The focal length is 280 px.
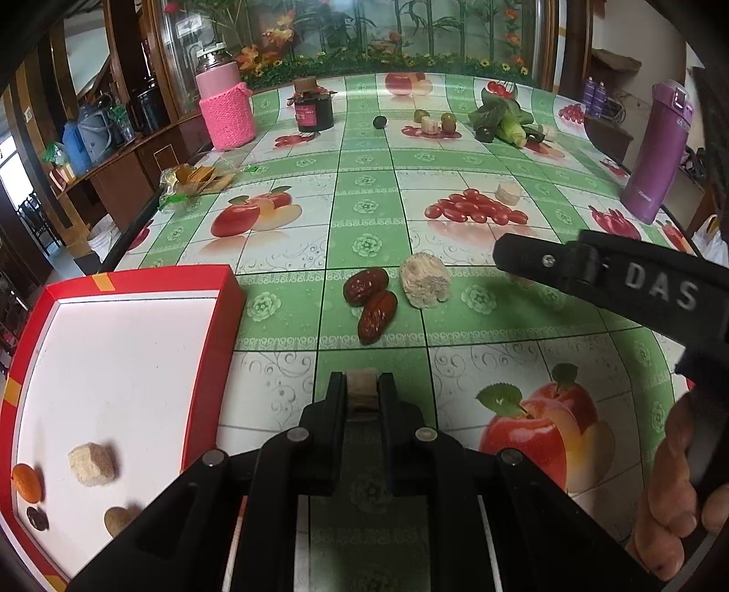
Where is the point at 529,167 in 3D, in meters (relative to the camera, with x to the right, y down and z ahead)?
(0.209, -0.176, 0.274)

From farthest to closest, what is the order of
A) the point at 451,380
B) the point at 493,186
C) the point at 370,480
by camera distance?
the point at 493,186 > the point at 451,380 > the point at 370,480

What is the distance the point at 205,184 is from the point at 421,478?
337 millimetres

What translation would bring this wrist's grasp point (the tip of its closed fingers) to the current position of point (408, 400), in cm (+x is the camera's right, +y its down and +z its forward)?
(2.2, 0.9, -0.3)

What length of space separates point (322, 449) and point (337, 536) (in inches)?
2.45

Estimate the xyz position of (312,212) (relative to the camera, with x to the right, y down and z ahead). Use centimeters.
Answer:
(-4.2, -7.9, 22.2)

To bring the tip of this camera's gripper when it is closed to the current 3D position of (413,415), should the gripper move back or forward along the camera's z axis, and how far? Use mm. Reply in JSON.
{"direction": "back", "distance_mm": 44}

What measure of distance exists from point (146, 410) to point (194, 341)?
0.177 ft

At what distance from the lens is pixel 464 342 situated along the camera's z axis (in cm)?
14.5

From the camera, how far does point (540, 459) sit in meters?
0.101

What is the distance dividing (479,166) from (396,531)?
330 millimetres

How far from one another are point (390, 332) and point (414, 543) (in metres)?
0.109

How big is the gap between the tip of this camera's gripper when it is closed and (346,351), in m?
0.021

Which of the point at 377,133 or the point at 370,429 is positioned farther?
the point at 377,133

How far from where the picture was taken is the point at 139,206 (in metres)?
1.054

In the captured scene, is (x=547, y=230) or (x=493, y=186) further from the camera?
(x=493, y=186)

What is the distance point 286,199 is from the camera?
0.242m

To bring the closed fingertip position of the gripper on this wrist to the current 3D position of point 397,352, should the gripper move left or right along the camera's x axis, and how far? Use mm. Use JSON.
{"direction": "right", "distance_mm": 19}

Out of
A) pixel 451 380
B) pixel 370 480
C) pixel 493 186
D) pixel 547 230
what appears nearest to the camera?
pixel 370 480

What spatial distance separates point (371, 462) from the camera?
0.365 ft

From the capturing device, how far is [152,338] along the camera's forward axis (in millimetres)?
148

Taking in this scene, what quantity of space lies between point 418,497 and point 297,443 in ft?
0.224

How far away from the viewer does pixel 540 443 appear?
106 millimetres

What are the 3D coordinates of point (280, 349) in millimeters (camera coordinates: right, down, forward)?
(-45, 23, 150)

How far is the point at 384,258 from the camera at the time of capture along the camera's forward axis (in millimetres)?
186

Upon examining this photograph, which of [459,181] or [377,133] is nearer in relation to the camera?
[459,181]

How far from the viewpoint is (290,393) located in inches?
5.26
